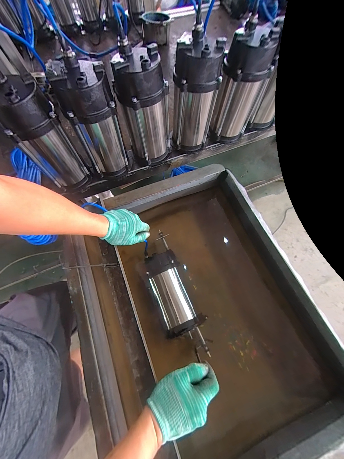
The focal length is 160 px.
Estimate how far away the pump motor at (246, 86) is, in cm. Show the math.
Edges: (267, 22), (221, 142)
Physical span ~ 39.0 cm
Apparent span = sqrt((267 - 221)**2 + (142 - 22)**2) = 129 px
Depth = focal length * physical span / apparent span = 160 * 39.0 / 129 = 48.4 cm
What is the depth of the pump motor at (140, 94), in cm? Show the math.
Edges: (126, 37), (162, 161)
Physical span ~ 36.6 cm
Apparent span = sqrt((162 - 126)**2 + (161 - 37)**2) = 129 px
Depth = focal length * physical span / apparent span = 160 * 36.6 / 129 = 45.4 cm
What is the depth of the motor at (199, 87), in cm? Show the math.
Edges: (201, 22), (187, 151)
Physical span ~ 38.8 cm
Apparent span = sqrt((201 - 187)**2 + (151 - 22)**2) = 130 px
Depth = focal length * physical span / apparent span = 160 * 38.8 / 130 = 47.8 cm
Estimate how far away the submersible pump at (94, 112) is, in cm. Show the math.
Edges: (68, 50), (121, 176)
Physical span ~ 37.4 cm
Apparent span = sqrt((121 - 68)**2 + (176 - 50)**2) = 137 px
Depth = focal length * physical span / apparent span = 160 * 37.4 / 137 = 43.7 cm
